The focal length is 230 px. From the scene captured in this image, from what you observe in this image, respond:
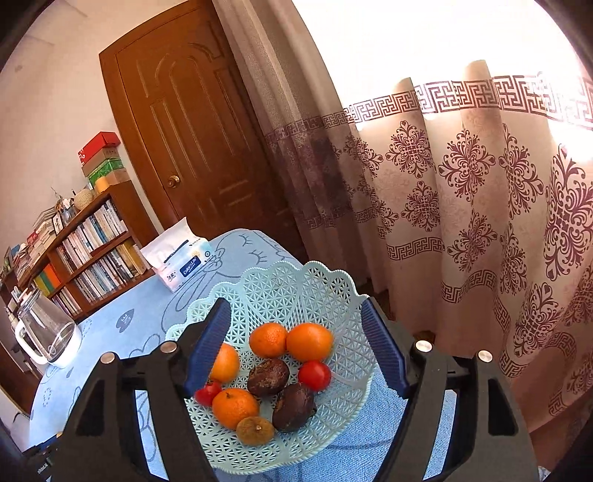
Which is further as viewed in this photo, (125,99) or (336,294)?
(125,99)

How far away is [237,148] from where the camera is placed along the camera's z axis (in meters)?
1.177

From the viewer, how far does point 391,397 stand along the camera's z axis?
0.439 feet

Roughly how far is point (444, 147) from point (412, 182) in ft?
0.796

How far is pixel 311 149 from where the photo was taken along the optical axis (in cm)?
80.8

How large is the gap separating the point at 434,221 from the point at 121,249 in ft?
4.829

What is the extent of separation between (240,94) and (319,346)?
1311mm

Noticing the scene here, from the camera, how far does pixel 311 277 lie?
23.7 cm

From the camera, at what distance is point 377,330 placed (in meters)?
0.089

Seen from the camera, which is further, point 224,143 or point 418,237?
point 224,143

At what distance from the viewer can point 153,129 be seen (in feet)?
3.319

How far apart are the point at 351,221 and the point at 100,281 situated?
5.134 feet

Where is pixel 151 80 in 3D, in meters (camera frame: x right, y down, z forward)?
(-0.838, -0.955, 0.880)

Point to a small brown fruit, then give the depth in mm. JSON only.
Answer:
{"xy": [256, 430], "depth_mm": 119}

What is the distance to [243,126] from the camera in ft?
3.724

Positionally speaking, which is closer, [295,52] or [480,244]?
[480,244]

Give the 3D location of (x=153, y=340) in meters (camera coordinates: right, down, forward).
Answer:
(-0.226, 0.156, 0.290)

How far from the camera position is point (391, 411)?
12.4 centimetres
